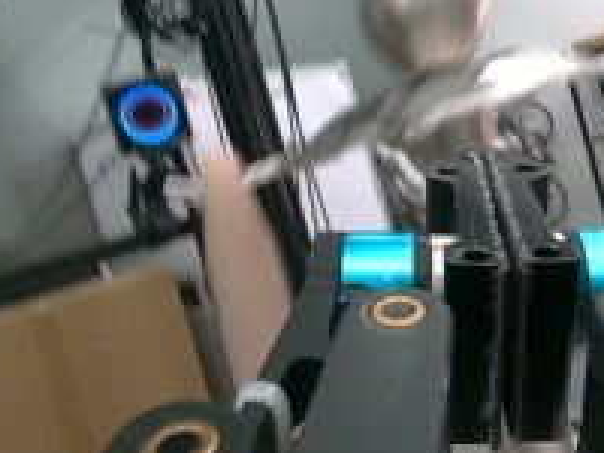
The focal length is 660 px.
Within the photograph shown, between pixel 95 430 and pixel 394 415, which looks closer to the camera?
pixel 394 415

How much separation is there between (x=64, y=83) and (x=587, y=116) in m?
2.27

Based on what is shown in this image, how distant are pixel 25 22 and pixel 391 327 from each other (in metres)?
2.95

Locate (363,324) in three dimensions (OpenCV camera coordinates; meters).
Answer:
(0.007, 0.010, 0.068)

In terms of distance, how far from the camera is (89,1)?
2.84 metres

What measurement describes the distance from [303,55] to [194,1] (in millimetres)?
1936

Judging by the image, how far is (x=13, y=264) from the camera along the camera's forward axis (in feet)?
3.69

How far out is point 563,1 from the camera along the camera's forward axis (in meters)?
2.90

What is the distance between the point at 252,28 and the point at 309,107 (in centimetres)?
95.3

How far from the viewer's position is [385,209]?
2476mm

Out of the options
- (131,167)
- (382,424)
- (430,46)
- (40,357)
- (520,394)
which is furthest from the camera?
(40,357)

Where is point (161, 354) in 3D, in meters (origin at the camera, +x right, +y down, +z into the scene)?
(-0.383, 0.359, 1.973)

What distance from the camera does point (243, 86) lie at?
131.9cm

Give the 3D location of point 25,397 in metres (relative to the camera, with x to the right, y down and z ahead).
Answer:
(-0.662, 0.414, 1.768)

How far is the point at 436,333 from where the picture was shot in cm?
6.4

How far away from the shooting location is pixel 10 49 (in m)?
2.65

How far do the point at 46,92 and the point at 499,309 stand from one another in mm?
2864

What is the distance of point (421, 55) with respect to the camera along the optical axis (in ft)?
0.49

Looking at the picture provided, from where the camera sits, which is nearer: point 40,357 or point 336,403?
point 336,403

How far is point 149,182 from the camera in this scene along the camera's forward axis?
1232mm

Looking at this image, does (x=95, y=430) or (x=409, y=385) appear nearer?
(x=409, y=385)

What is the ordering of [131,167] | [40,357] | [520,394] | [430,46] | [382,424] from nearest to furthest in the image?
[382,424] < [520,394] < [430,46] < [131,167] < [40,357]

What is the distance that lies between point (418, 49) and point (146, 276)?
6.252 ft
